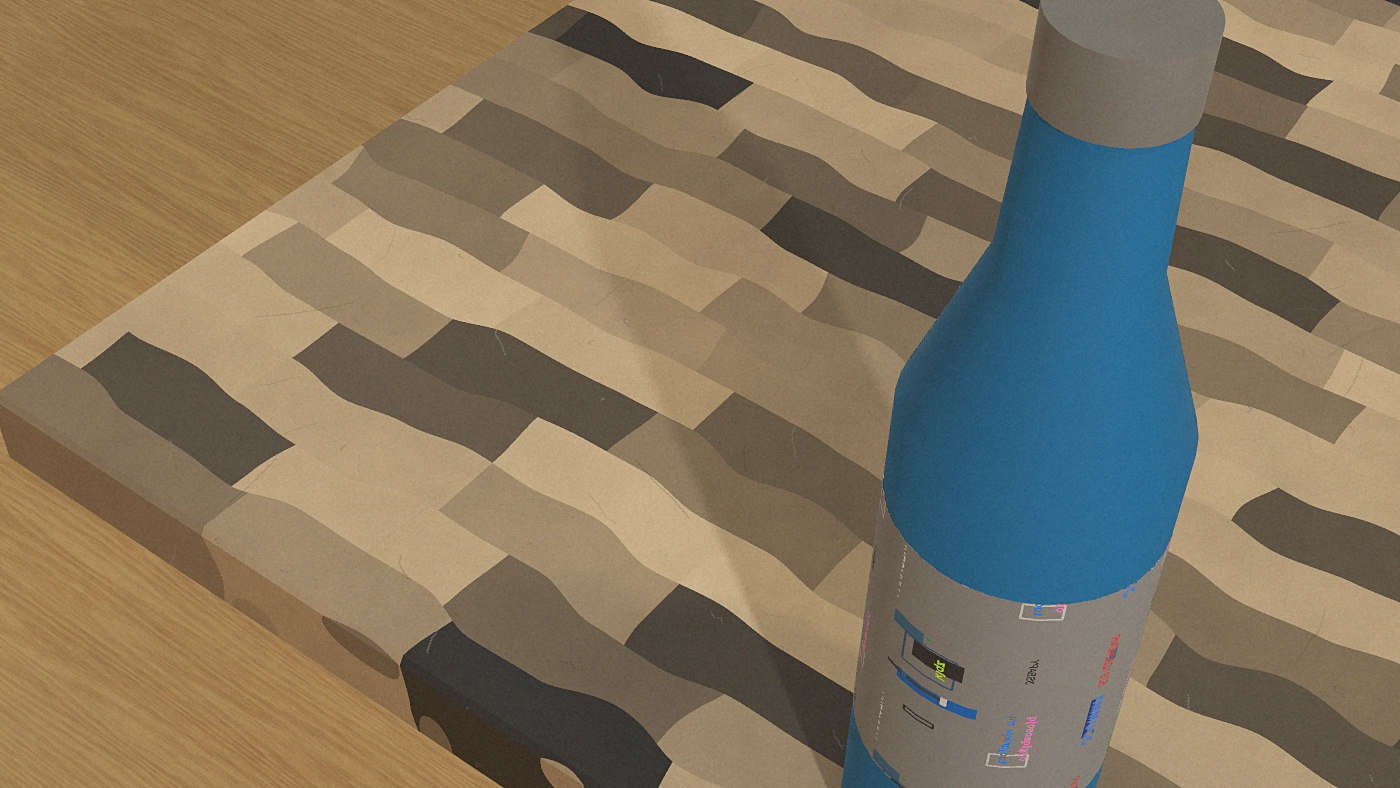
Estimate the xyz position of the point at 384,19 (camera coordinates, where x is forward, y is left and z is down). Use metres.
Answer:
(1.842, 0.310, -0.368)

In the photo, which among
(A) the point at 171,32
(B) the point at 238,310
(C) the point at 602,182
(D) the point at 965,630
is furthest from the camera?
(A) the point at 171,32

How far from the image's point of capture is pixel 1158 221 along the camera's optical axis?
0.32m

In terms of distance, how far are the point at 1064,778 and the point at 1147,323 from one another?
0.12m

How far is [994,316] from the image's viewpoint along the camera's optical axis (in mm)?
342

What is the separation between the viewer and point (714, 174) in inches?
25.58

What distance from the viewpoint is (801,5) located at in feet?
2.39

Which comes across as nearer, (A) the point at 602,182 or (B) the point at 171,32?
(A) the point at 602,182

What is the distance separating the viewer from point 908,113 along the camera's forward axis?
0.68 meters

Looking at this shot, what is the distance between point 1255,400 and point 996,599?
0.24 meters

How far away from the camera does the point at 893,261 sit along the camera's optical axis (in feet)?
2.03

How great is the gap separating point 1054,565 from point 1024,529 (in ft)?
0.04

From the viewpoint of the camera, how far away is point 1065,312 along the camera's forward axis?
1.091ft

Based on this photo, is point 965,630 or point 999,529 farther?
point 965,630

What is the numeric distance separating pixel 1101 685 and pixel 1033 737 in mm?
18

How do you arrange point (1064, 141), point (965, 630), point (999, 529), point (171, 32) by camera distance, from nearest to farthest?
point (1064, 141) → point (999, 529) → point (965, 630) → point (171, 32)

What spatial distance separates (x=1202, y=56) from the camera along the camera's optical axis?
0.30 metres

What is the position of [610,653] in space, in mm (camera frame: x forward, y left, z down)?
(499, 24, 69)

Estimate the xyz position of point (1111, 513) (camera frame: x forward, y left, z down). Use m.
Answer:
(0.350, -0.077, 0.022)

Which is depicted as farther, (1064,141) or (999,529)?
(999,529)

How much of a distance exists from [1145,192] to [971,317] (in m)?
0.04

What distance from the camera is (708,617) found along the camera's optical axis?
20.03 inches

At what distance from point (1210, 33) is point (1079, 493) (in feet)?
0.29
